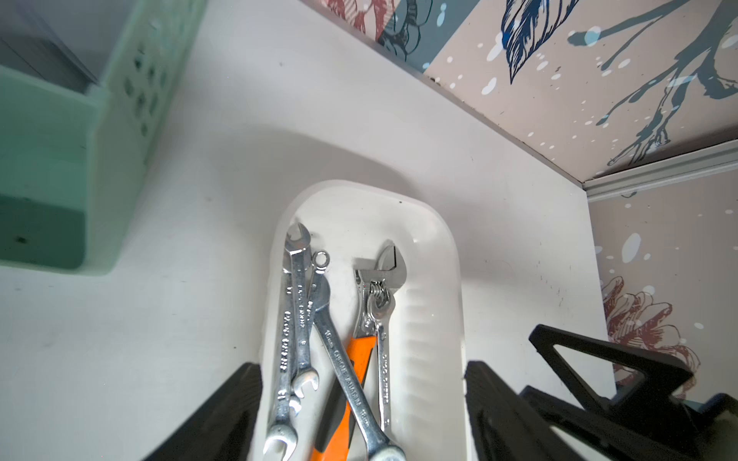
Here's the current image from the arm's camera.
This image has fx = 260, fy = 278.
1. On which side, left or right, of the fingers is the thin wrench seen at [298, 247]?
left
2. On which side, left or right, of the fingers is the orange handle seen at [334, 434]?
left
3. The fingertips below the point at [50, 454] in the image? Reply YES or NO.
NO.
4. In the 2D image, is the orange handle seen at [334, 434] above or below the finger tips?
In the 2D image, the orange handle seen at [334, 434] is below the finger tips.
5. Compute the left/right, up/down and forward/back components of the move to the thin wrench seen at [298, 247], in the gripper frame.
It's 0.056 metres left, 0.027 metres down and 0.126 metres forward in the gripper's frame.
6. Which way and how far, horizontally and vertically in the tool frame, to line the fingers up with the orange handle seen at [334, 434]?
It's 0.023 metres left and 0.140 metres down.
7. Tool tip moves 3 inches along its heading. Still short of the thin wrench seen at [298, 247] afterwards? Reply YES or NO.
YES
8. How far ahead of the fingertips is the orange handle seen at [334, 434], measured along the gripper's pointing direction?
Still 0.049 metres.
